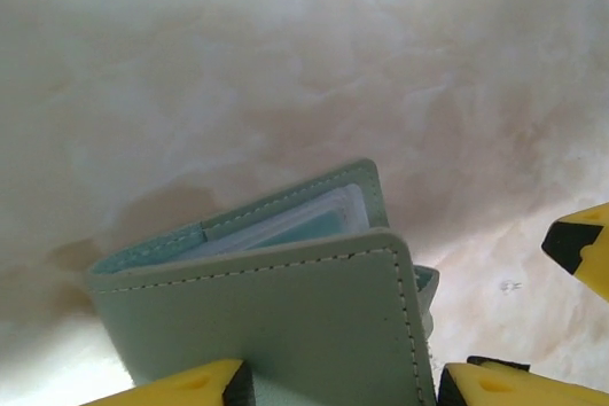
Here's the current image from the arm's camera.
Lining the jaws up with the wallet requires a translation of 0.9 cm left and 2.4 cm up.
